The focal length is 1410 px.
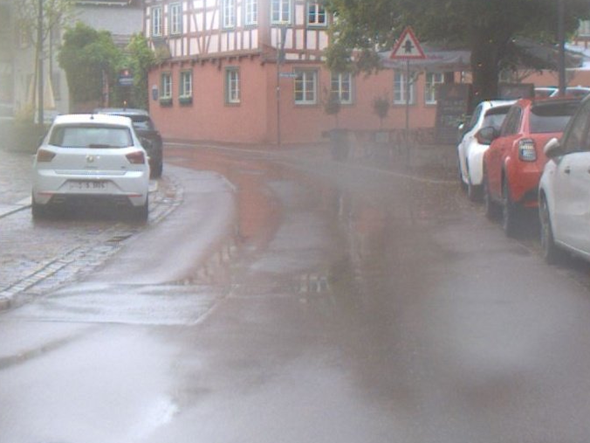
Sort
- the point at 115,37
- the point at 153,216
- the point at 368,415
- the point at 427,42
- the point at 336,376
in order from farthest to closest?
the point at 115,37 → the point at 427,42 → the point at 153,216 → the point at 336,376 → the point at 368,415

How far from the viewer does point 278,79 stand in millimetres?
49011

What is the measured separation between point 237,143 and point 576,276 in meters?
34.3

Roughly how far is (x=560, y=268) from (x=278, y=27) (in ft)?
120

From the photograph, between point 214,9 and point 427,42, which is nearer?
point 427,42

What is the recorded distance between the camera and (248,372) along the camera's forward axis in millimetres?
8396

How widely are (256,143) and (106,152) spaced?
2675 centimetres

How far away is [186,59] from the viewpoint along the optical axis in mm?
53482

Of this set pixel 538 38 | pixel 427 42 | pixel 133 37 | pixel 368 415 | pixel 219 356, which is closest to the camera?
pixel 368 415

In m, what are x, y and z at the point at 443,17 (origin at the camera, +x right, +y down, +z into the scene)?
(3.52, -4.60, 33.95)

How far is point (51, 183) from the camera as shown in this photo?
19728 millimetres

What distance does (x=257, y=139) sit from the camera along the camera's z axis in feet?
162

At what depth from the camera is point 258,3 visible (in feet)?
160

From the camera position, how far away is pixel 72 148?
19774 millimetres

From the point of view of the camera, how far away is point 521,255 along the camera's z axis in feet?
46.3

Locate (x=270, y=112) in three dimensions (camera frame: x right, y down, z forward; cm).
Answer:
(-83, -359, 4895)

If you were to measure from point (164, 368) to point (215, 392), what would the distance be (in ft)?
2.57

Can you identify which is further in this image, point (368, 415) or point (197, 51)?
point (197, 51)

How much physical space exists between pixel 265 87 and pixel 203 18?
4.75 m

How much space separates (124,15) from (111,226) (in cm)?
4668

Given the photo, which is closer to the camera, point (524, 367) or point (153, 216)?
point (524, 367)

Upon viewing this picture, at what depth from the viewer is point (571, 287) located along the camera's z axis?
39.4 feet

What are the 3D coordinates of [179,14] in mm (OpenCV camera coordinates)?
(-4405, -7549, 53831)
